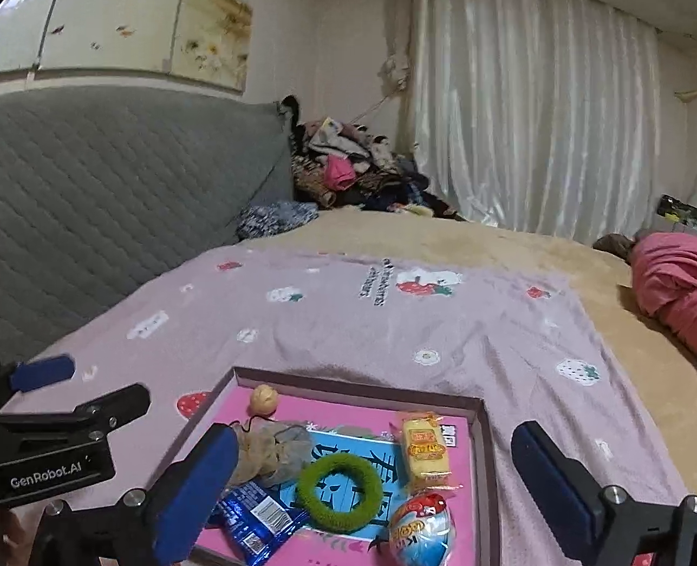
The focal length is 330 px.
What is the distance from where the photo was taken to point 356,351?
45.9 centimetres

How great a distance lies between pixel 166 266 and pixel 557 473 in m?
1.005

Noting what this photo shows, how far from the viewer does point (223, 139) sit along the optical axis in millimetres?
1140

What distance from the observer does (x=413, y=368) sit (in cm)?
42.0

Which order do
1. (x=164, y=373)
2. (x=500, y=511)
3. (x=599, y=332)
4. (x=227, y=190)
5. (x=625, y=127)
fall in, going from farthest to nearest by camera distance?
(x=625, y=127)
(x=227, y=190)
(x=599, y=332)
(x=164, y=373)
(x=500, y=511)

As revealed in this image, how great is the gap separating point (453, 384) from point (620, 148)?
286.8 centimetres

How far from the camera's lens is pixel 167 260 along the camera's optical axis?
0.876 metres

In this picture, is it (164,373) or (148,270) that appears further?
(148,270)

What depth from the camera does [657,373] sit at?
38.2 centimetres

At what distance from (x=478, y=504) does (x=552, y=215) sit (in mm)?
2583

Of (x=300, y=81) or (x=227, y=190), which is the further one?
(x=300, y=81)

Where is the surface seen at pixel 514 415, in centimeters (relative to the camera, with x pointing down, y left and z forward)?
(15.2, -19.4, 33.1)

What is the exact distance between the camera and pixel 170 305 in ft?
1.960

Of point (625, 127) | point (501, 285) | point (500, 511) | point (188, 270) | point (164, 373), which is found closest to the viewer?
point (500, 511)

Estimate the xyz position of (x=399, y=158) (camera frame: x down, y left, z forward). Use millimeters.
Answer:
(-931, -358, 2335)

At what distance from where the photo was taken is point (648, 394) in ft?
1.106

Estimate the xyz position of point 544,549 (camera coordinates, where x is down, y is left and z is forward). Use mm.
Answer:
(220, -163, 175)

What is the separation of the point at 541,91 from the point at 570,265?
6.138 ft

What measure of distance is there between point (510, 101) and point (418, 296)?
7.252 ft

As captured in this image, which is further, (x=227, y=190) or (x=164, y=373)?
(x=227, y=190)

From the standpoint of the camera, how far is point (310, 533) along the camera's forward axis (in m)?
0.218

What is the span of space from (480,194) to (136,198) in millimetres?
2174

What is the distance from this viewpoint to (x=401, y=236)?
1.154 metres
